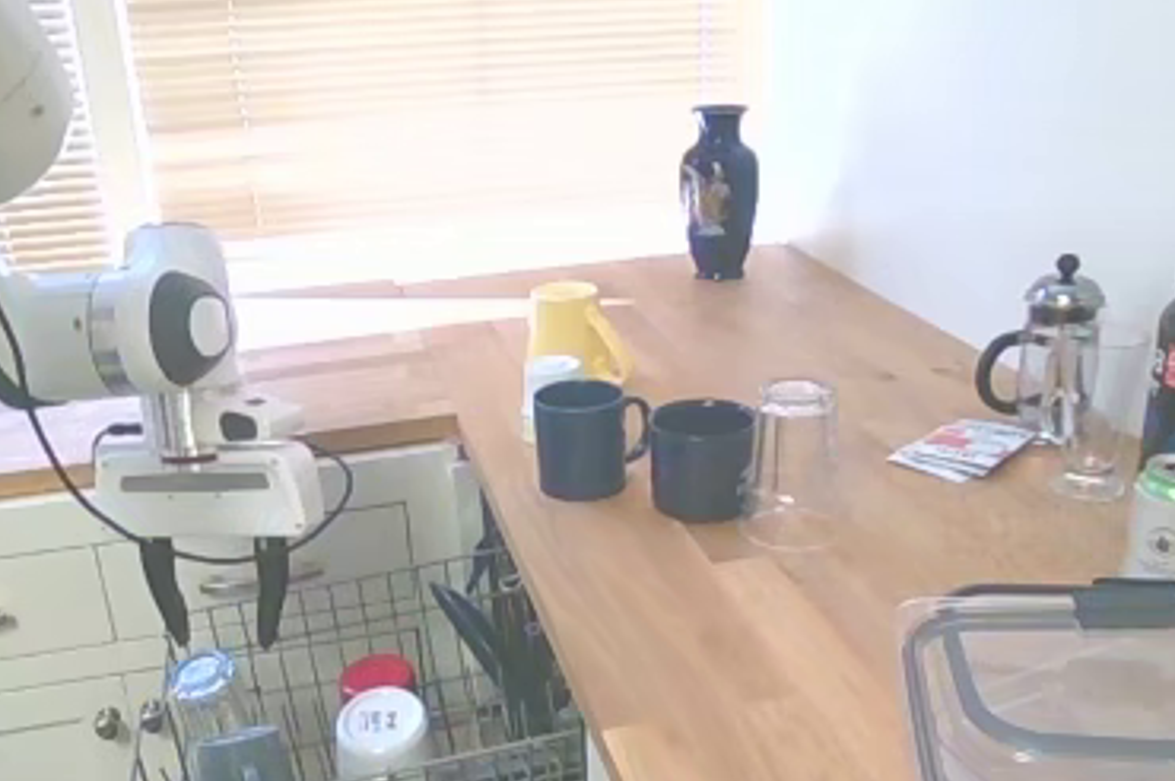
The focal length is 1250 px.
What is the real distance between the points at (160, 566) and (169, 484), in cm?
7.6
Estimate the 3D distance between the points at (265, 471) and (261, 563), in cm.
8.1
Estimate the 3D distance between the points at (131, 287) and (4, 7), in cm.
25.0
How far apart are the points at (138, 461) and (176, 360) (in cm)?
16.9
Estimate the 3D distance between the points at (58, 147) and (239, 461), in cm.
32.4
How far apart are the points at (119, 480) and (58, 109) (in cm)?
39.6
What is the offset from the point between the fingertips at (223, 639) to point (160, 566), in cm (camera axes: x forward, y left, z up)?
-0.6, 5.3, 6.3
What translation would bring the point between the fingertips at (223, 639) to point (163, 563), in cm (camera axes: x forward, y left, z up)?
-0.8, 4.9, 6.6
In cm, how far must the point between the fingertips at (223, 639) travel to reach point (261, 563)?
8.9
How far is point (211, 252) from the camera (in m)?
1.001
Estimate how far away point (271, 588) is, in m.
1.043
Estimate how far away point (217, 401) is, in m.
1.005
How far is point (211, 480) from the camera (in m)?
1.028
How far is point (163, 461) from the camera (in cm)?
102.6
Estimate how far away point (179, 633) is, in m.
1.078
